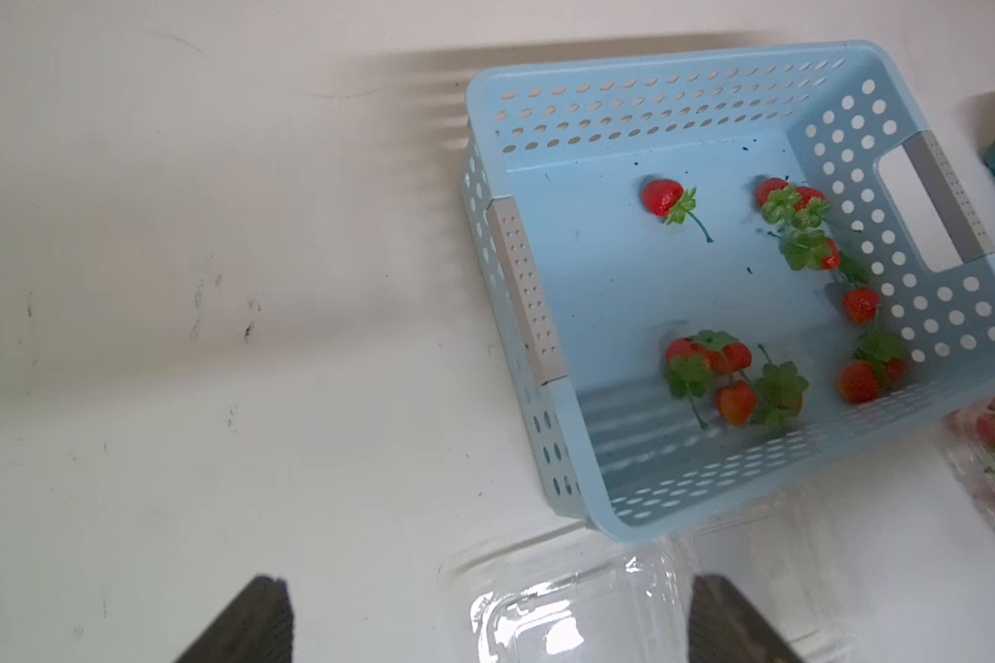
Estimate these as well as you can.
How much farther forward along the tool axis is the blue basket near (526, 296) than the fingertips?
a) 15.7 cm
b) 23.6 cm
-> a
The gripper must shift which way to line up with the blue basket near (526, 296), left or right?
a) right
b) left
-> a
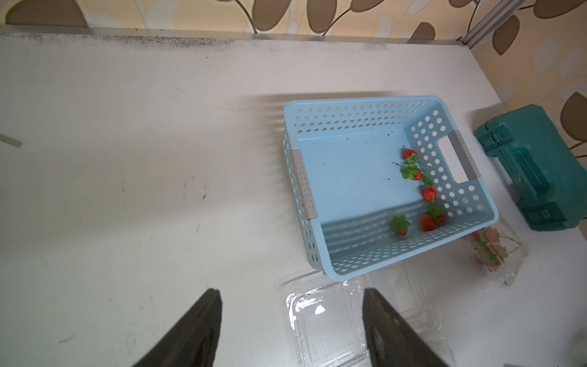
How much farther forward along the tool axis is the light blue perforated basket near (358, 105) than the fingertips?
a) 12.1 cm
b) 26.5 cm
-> b
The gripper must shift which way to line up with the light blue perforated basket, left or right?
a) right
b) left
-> a
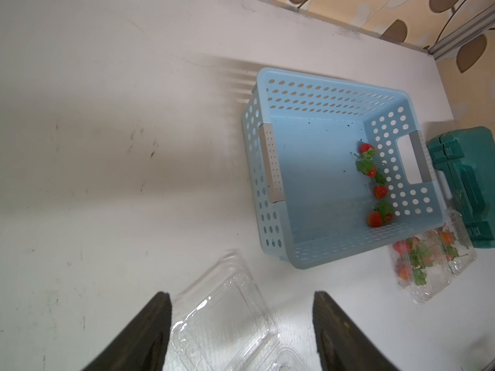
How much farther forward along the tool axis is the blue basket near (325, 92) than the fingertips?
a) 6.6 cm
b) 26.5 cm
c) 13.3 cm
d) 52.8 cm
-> b
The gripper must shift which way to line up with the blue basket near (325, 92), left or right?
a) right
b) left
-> a
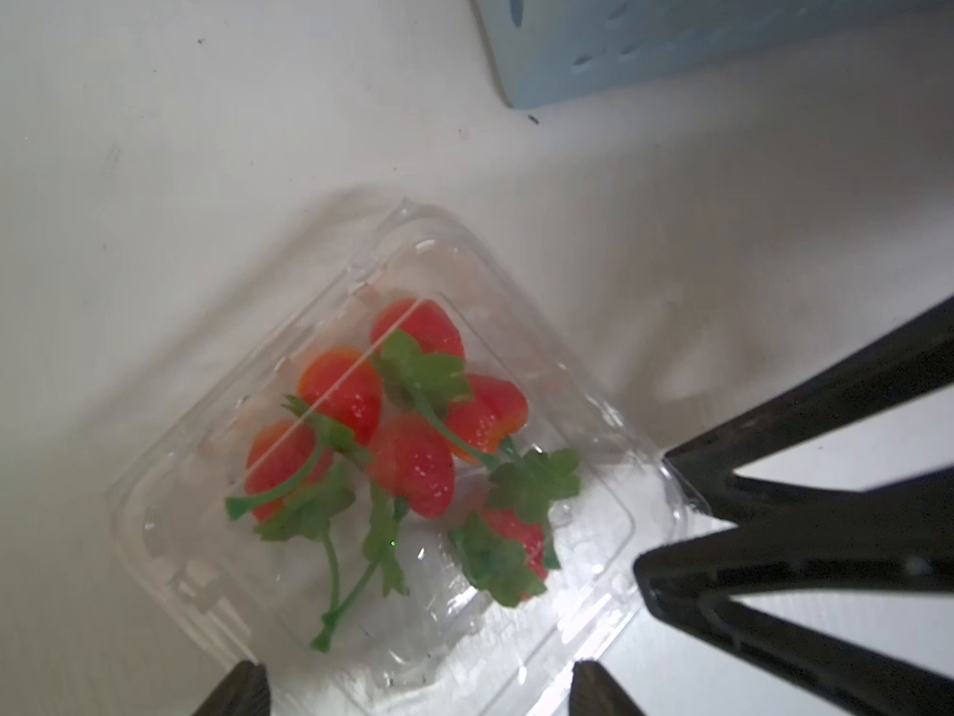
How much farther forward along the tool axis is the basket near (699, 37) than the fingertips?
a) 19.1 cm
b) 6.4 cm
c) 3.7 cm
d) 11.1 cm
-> d
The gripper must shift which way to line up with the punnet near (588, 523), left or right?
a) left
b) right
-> b
